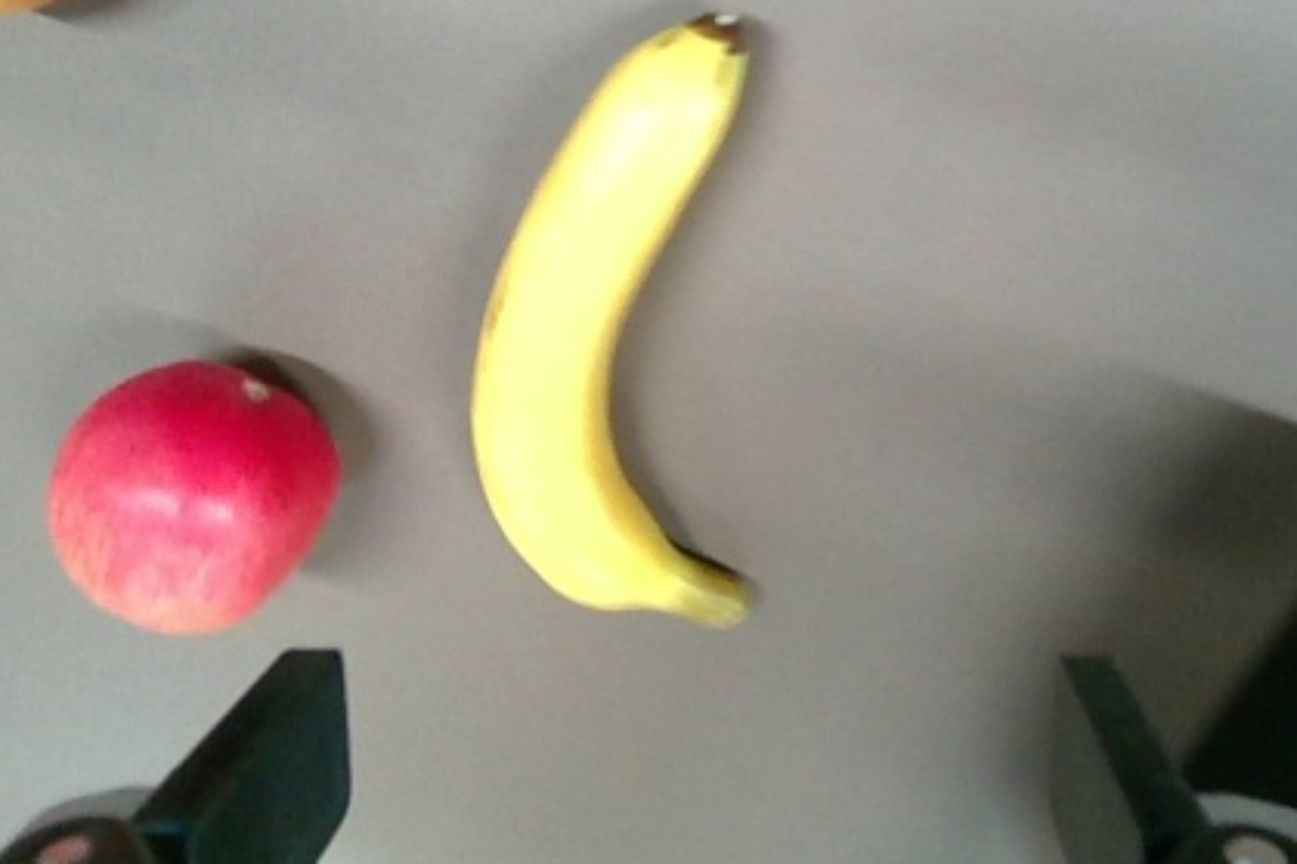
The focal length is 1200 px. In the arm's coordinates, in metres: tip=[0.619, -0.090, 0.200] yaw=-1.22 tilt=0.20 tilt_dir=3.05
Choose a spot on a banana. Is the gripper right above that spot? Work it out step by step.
Banana: pixel (623, 174)
Going straight down, the gripper lands at: (798, 288)
Gap right in the image ≈ -0.043 m
Gap up in the image ≈ 0.042 m
Image right, in the arm's axes = (cos(yaw), sin(yaw)) = (cos(-1.22), sin(-1.22)) = (0.344, -0.939)
Image up, in the arm's axes = (-sin(yaw), cos(yaw)) = (0.939, 0.344)
Move = gap right × image right + gap up × image up = -0.043 × (0.344, -0.939) + 0.042 × (0.939, 0.344) = (0.025, 0.055) m
Goal = tip + move = (0.619, -0.090) + (0.025, 0.055) = (0.644, -0.035) m
Length of the move = √(0.025² + 0.055²) = 0.060 m
Lined up (within 0.02 m)? 0.060 ≥ 0.02, so no
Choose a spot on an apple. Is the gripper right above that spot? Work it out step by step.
Apple: pixel (196, 469)
Going straight down, the gripper lands at: (798, 288)
Gap right in the image ≈ -0.166 m
Gap up in the image ≈ -0.036 m
Image right, in the arm's axes = (cos(yaw), sin(yaw)) = (cos(-1.22), sin(-1.22)) = (0.344, -0.939)
Image up, in the arm's axes = (-sin(yaw), cos(yaw)) = (0.939, 0.344)
Move = gap right × image right + gap up × image up = -0.166 × (0.344, -0.939) + (-0.036) × (0.939, 0.344) = (-0.091, 0.143) m
Goal = tip + move = (0.619, -0.090) + (-0.091, 0.143) = (0.528, 0.053) m
Length of the move = √((-0.091)² + 0.143²) = 0.169 m
Lined up (within 0.02 m)? 0.169 ≥ 0.02, so no
